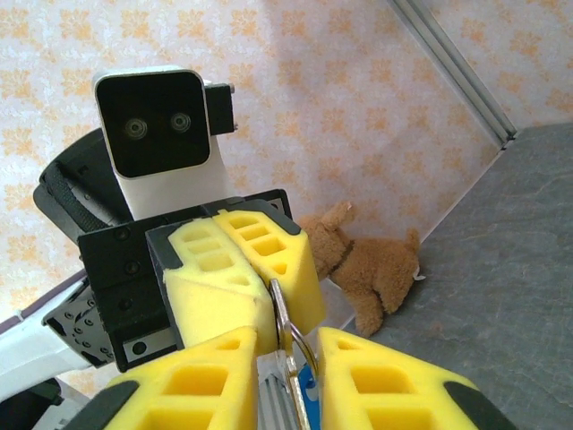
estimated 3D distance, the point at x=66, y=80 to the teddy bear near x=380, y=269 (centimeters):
63
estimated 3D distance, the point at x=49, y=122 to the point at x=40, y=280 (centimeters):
29
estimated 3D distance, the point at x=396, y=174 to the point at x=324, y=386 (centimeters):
71
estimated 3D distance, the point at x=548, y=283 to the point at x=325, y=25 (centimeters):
57
